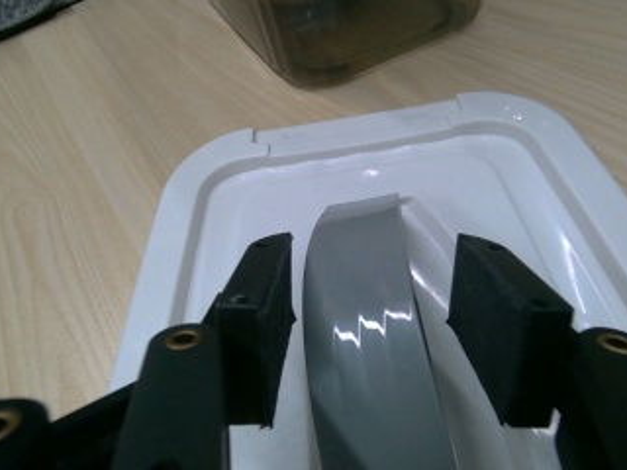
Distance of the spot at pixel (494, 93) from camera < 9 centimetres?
No

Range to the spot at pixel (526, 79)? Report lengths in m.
0.203

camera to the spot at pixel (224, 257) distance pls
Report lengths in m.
0.166

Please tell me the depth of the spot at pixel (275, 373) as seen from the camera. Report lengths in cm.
7.8

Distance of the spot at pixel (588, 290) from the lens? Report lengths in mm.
132

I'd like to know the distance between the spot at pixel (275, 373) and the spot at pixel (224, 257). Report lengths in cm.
9.4

